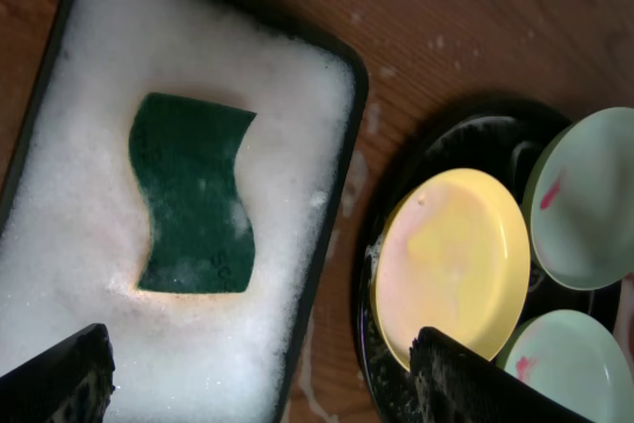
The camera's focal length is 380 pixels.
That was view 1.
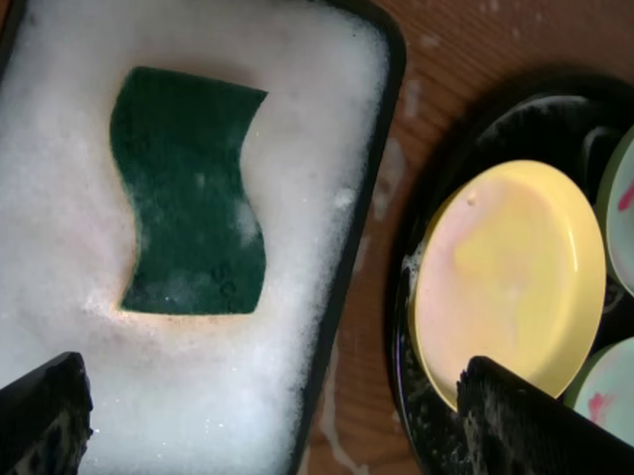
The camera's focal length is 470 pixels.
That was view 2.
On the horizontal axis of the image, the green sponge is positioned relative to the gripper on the left.
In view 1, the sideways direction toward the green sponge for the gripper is left.
